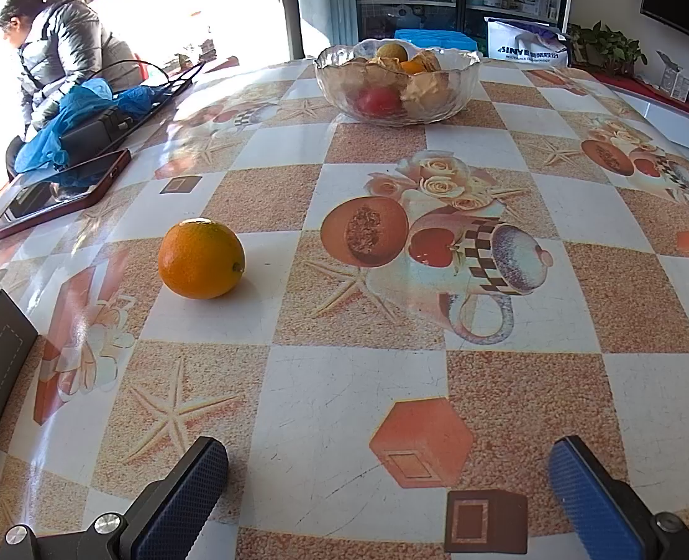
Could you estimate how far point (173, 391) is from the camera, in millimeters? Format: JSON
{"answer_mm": 128}
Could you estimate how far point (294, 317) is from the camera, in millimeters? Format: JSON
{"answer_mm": 146}
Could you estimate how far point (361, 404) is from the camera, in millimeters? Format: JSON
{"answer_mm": 118}
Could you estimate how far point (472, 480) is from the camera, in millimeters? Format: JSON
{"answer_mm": 97}
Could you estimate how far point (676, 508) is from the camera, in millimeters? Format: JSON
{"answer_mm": 74}
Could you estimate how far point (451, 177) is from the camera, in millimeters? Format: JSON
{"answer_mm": 206}
